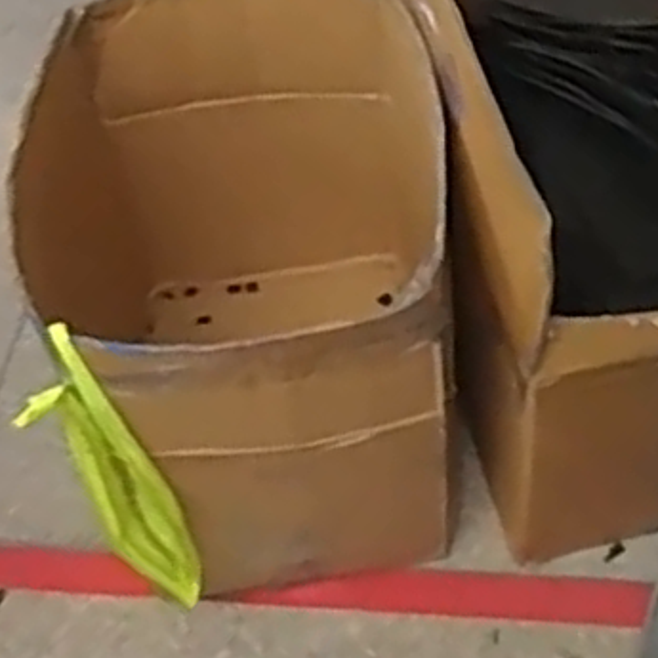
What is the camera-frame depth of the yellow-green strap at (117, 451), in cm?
113.0
